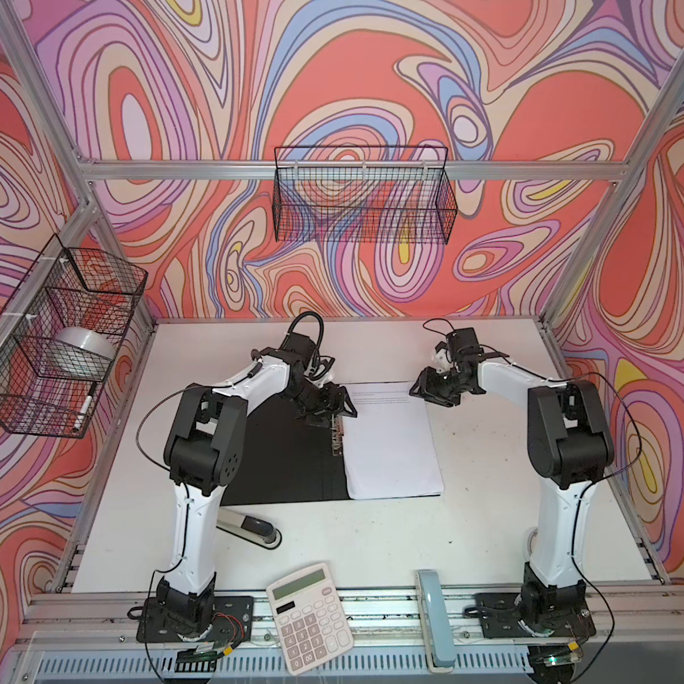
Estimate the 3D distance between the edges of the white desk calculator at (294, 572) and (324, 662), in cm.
14.5
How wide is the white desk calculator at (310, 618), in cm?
11.7
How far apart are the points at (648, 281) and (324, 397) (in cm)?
72.8
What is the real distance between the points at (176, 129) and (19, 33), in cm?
27.8
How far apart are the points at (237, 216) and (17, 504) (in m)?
0.75
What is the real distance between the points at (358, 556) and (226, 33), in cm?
101.4
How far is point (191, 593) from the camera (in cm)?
63.3
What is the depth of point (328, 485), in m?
0.91
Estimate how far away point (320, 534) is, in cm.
84.7
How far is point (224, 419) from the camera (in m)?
0.57
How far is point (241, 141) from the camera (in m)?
0.90
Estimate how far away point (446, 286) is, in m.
1.20
